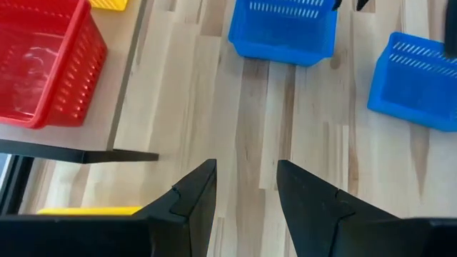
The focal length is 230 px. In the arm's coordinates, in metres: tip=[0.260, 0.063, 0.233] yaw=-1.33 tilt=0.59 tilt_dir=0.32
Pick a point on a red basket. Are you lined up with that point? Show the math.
Red basket: at (53, 46)
Going straight down, the gripper lands at: (245, 183)
Offset right in the picture ≈ -0.204 m
Offset up in the picture ≈ 0.138 m
Picture right, in the arm's axes = (cos(yaw), sin(yaw)) = (cos(-1.33), sin(-1.33)) = (0.238, -0.971)
Picture up, in the arm's axes = (-sin(yaw), cos(yaw)) = (0.971, 0.238)
Move = offset right * picture right + offset up * picture up = -0.204 * (0.238, -0.971) + 0.138 * (0.971, 0.238) = (0.085, 0.231) m
Target = tip + move = (0.260, 0.063) + (0.085, 0.231) = (0.345, 0.294) m
Distance to move = sqrt(0.085^2 + 0.231^2) = 0.246 m
Lined up (within 0.02 m)? 0.246 >= 0.02, so no
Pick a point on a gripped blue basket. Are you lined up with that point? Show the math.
Gripped blue basket: at (413, 93)
Going straight down, the gripper lands at: (245, 183)
Offset right in the picture ≈ 0.274 m
Offset up in the picture ≈ 0.141 m
Picture right, in the arm's axes = (cos(yaw), sin(yaw)) = (cos(-1.33), sin(-1.33)) = (0.238, -0.971)
Picture up, in the arm's axes = (-sin(yaw), cos(yaw)) = (0.971, 0.238)
Move = offset right * picture right + offset up * picture up = 0.274 * (0.238, -0.971) + 0.141 * (0.971, 0.238) = (0.202, -0.232) m
Target = tip + move = (0.260, 0.063) + (0.202, -0.232) = (0.462, -0.169) m
Distance to move = sqrt(0.202^2 + (-0.232)^2) = 0.308 m
Lined up (within 0.02 m)? 0.308 >= 0.02, so no
